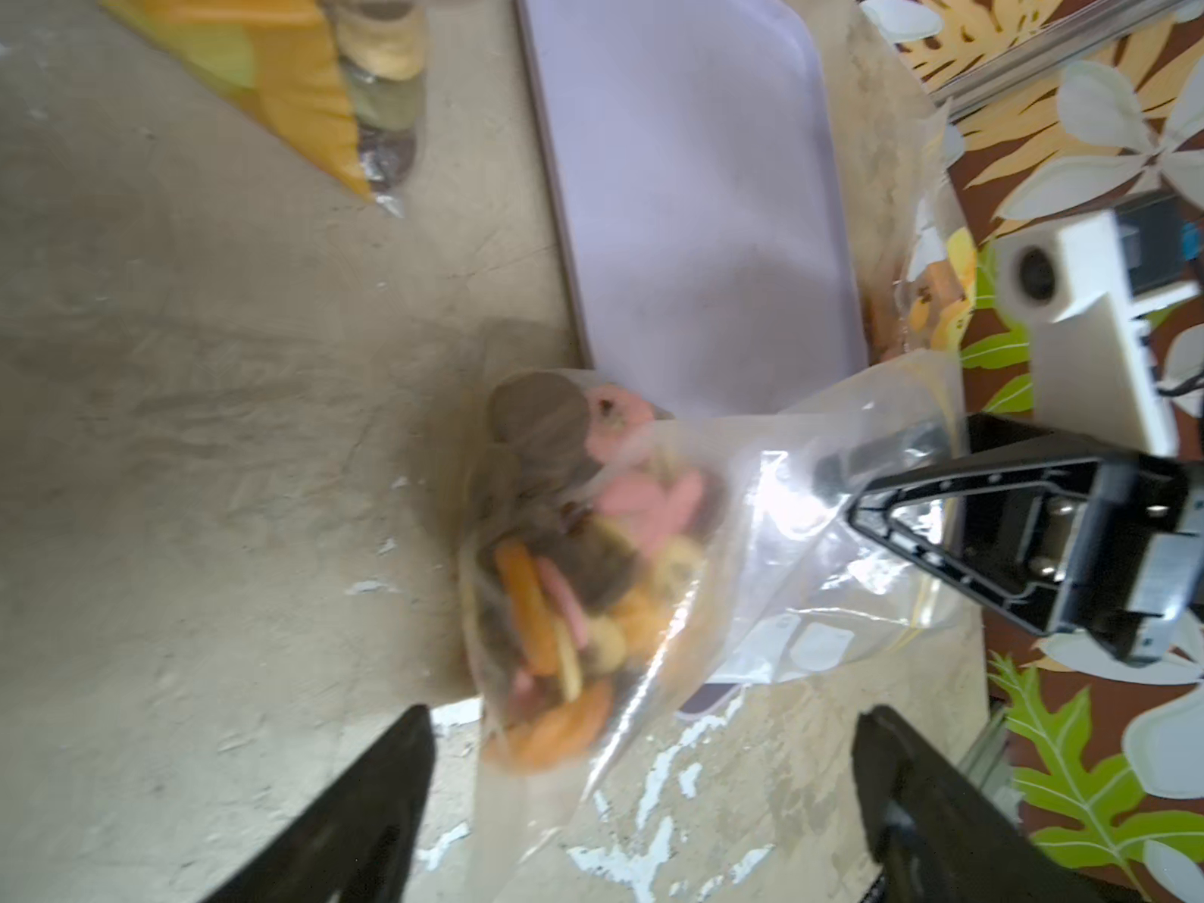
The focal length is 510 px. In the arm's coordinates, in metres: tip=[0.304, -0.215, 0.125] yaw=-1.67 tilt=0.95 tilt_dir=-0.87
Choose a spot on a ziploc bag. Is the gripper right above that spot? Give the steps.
Ziploc bag: at (681, 601)
Spot straight below the gripper: (495, 675)
Gap right in the image ≈ 0.040 m
Gap up in the image ≈ 0.018 m
Image right, in the arm's axes = (cos(yaw), sin(yaw)) = (cos(-1.67), sin(-1.67)) = (-0.099, -0.995)
Image up, in the arm's axes = (-sin(yaw), cos(yaw)) = (0.995, -0.099)
Move = gap right × image right + gap up × image up = 0.040 × (-0.099, -0.995) + 0.018 × (0.995, -0.099) = (0.014, -0.042) m
Goal = tip + move = (0.304, -0.215) + (0.014, -0.042) = (0.318, -0.257) m
Distance to move = √(0.014² + (-0.042)²) = 0.044 m
Lined up (within 0.02 m)? 0.044 ≥ 0.02, so no
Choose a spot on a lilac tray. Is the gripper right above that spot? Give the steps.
Lilac tray: at (681, 92)
Spot straight below the gripper: (495, 675)
Gap right in the image ≈ 0.119 m
Gap up in the image ≈ 0.263 m
Image right, in the arm's axes = (cos(yaw), sin(yaw)) = (cos(-1.67), sin(-1.67)) = (-0.099, -0.995)
Image up, in the arm's axes = (-sin(yaw), cos(yaw)) = (0.995, -0.099)
Move = gap right × image right + gap up × image up = 0.119 × (-0.099, -0.995) + 0.263 × (0.995, -0.099) = (0.250, -0.144) m
Goal = tip + move = (0.304, -0.215) + (0.250, -0.144) = (0.554, -0.359) m
Distance to move = √(0.250² + (-0.144)²) = 0.289 m
Lined up (within 0.02 m)? 0.289 ≥ 0.02, so no
